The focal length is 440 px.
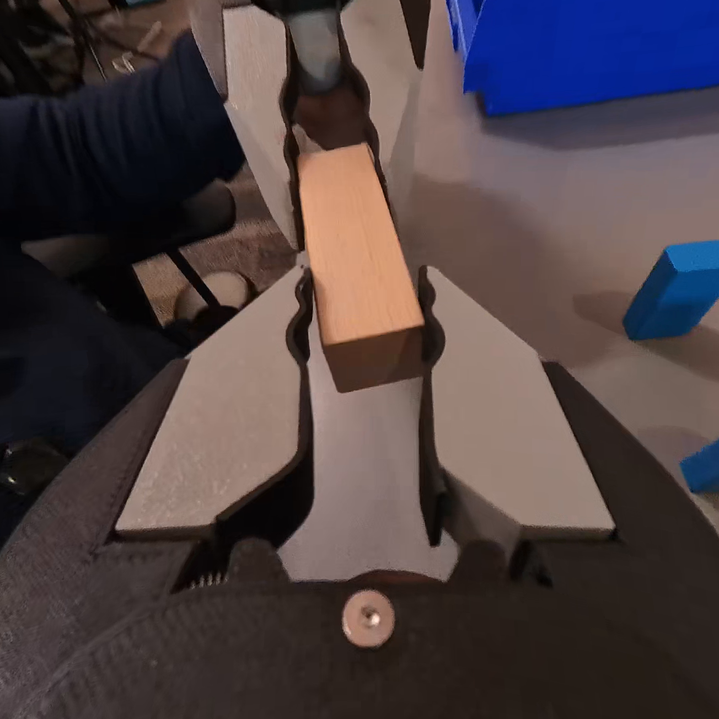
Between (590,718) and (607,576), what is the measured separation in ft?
0.060

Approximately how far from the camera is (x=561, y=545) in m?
0.064

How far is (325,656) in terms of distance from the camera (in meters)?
0.050

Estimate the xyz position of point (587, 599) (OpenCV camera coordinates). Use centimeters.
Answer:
(2.8, 2.9, 5.8)

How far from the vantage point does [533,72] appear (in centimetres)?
29.1

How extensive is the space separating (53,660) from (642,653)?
64 mm

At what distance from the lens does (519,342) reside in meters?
0.099

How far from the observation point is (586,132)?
306mm

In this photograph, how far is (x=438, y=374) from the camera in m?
0.092

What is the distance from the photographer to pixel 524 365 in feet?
0.305

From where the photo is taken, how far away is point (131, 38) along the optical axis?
2161 mm

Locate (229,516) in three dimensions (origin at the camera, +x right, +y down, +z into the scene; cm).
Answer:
(-1.8, 2.2, 6.7)

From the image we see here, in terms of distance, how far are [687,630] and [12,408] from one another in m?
0.331

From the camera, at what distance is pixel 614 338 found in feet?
0.777

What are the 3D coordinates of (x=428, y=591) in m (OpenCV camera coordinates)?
(0.008, 0.027, 0.055)
